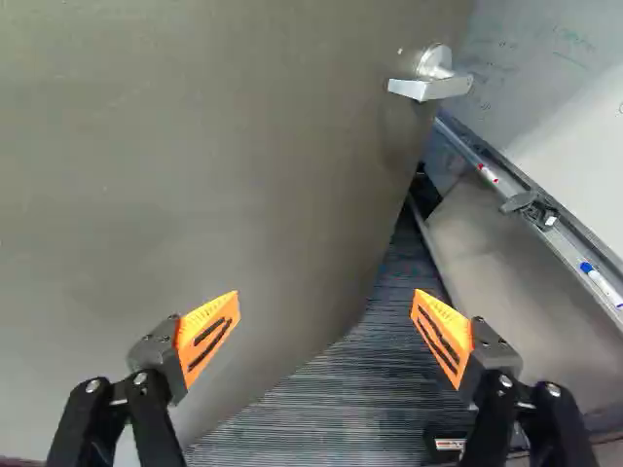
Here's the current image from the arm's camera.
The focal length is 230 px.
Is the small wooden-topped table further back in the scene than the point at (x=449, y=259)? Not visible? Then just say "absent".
absent

How far is the point at (x=183, y=256) to the point at (x=555, y=317)? Tell me briefly.
Looks like 1.127 m.

Depth reading at the point at (x=379, y=405)? Tell me briefly.
Roughly 0.952 m from the viewpoint.

Under 0.2 m from the camera, the lever handle? Not visible? Then just say "absent".
no

